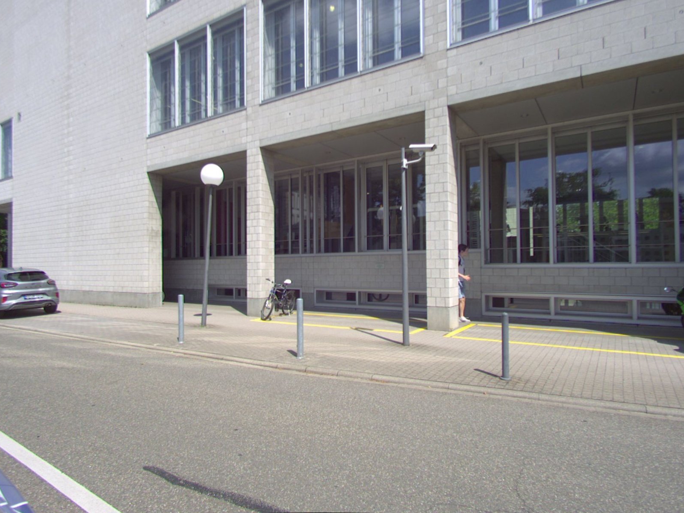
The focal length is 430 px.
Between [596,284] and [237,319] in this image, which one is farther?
[237,319]

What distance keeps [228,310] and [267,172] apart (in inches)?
203

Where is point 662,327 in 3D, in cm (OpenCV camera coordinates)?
(676, 145, 934)

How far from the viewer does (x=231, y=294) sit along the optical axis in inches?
713

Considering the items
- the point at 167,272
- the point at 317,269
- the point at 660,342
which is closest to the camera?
the point at 660,342

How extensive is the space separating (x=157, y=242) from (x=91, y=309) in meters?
4.00

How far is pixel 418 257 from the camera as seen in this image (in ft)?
40.0

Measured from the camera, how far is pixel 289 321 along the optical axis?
11.4 m

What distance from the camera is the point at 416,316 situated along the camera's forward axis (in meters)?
12.2

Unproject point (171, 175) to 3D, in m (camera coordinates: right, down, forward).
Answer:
(-6.09, -2.82, 14.91)

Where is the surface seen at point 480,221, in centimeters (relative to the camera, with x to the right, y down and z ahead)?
(354, -88, 1116)

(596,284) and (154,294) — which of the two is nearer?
(596,284)

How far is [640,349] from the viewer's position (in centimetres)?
729

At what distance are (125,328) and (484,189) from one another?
32.7 feet

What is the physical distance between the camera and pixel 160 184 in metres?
15.3

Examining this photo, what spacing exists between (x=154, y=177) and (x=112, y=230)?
2775mm

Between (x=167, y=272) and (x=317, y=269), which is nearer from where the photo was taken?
(x=317, y=269)

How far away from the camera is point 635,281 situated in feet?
31.5

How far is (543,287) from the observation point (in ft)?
34.6

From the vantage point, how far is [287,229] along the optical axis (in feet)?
49.7

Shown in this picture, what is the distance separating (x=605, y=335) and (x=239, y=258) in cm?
1204

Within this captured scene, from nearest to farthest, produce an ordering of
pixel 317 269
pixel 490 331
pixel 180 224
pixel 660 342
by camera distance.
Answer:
1. pixel 660 342
2. pixel 490 331
3. pixel 317 269
4. pixel 180 224

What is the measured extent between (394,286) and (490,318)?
276cm
